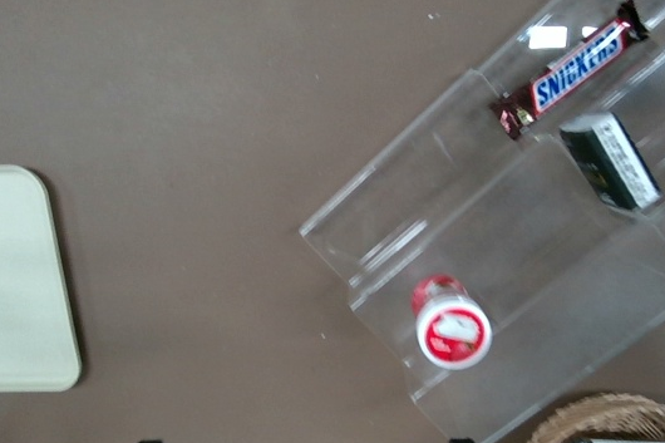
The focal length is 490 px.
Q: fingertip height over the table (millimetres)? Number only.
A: 381
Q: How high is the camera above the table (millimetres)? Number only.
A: 516
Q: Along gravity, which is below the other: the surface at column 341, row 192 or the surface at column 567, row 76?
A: surface at column 341, row 192
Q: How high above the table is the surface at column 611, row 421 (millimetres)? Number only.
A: 30
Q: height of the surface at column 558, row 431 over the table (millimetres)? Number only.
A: 41
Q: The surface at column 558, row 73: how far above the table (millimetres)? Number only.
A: 50
